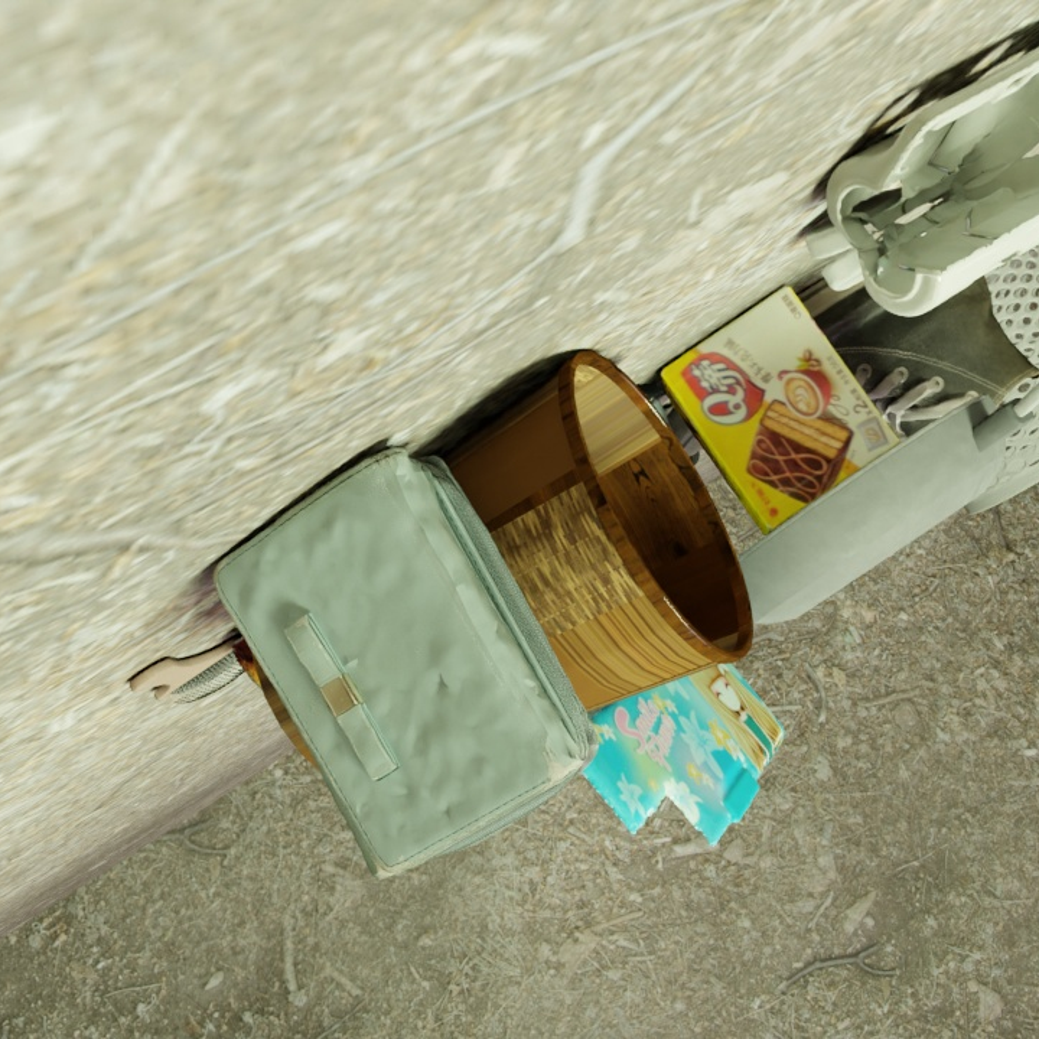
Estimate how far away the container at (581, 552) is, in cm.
53.5
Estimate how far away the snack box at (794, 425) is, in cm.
71.1
